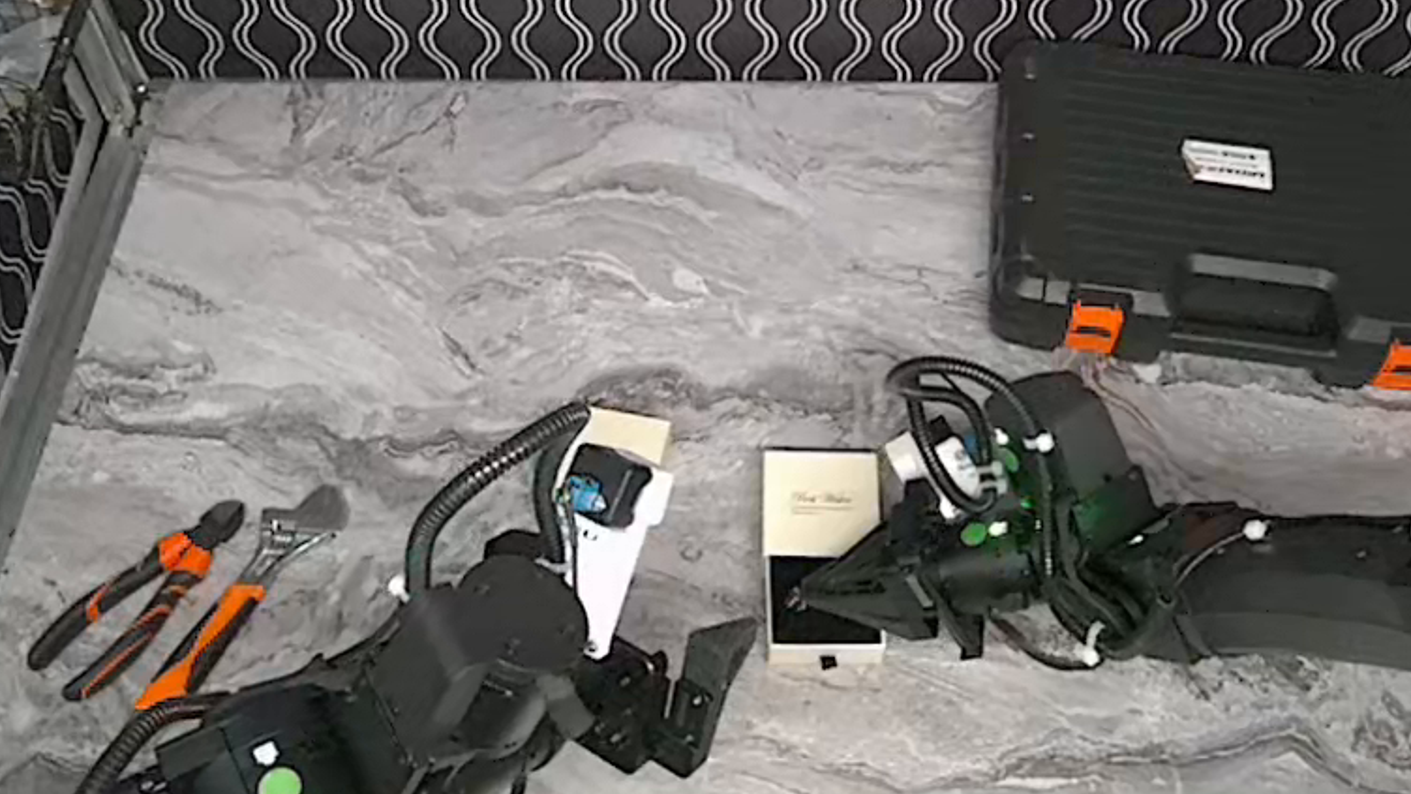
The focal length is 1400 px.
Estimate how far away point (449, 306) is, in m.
1.082
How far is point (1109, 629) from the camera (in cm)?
71.6
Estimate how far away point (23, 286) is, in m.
1.137
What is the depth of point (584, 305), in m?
1.082
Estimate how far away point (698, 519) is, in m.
0.974
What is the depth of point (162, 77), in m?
1.259
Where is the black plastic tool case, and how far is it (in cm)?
(1145, 207), 106.5 cm
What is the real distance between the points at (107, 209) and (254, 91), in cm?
16.4
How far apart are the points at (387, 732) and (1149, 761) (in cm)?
53.0
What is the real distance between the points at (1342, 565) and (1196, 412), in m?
0.470
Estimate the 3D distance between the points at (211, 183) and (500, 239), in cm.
25.8
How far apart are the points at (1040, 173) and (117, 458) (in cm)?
72.0
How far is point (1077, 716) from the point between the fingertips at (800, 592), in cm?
19.4
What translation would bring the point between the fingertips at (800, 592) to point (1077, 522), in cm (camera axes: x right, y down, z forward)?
14.1, -7.0, -13.2
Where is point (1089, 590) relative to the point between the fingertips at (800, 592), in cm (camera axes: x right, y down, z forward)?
14.2, -3.9, -15.1
